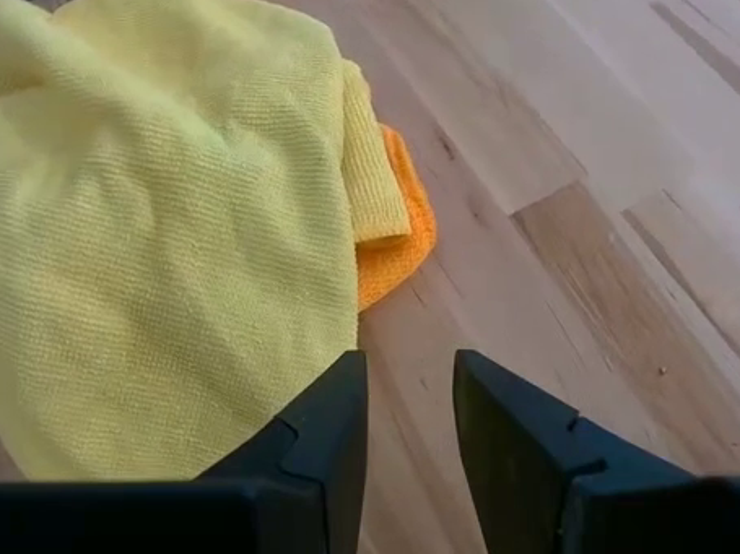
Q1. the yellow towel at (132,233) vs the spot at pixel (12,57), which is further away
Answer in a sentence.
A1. Of the yellow towel at (132,233) and the spot at pixel (12,57), the one sitting further away is the spot at pixel (12,57).

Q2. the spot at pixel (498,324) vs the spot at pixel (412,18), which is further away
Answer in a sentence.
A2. Of the spot at pixel (498,324) and the spot at pixel (412,18), the one sitting further away is the spot at pixel (412,18).

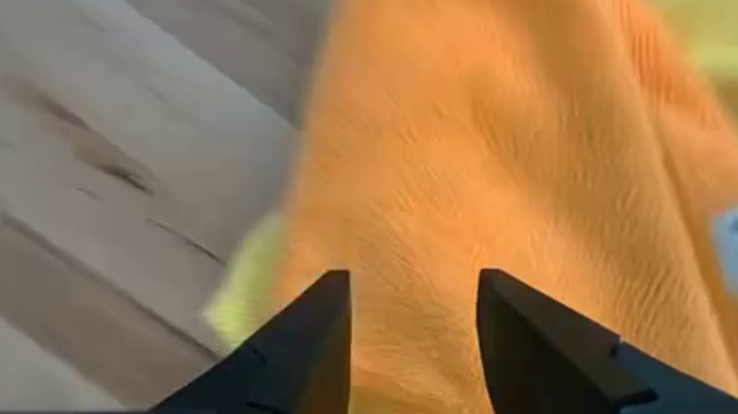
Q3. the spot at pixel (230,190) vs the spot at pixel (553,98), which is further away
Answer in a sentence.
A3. Of the spot at pixel (230,190) and the spot at pixel (553,98), the one sitting further away is the spot at pixel (230,190).

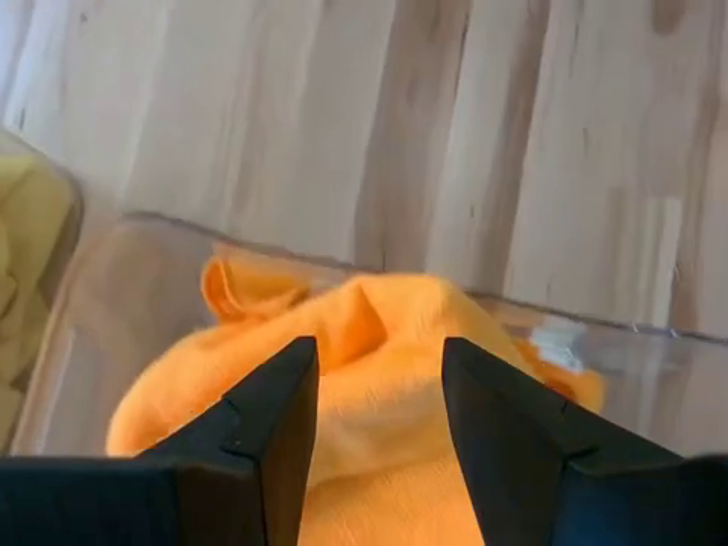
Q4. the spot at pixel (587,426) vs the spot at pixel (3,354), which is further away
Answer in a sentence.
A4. Of the spot at pixel (587,426) and the spot at pixel (3,354), the one sitting further away is the spot at pixel (3,354).

